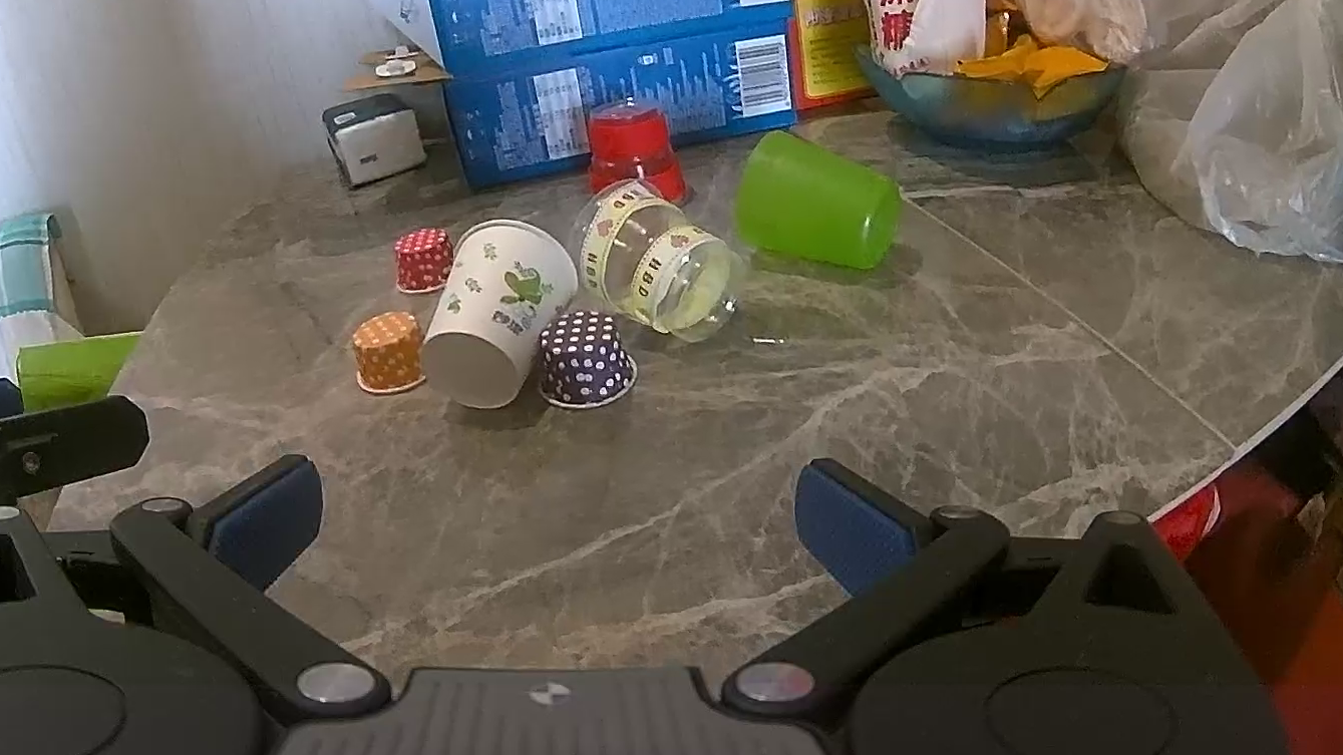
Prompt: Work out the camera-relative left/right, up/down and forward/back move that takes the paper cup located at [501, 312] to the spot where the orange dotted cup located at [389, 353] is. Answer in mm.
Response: left: 66 mm; down: 24 mm; forward: 41 mm

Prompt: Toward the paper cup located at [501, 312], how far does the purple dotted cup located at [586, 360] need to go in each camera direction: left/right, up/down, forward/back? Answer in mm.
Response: left: 40 mm; up: 23 mm; forward: 2 mm

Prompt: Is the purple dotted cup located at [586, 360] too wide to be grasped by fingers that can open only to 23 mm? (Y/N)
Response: Y

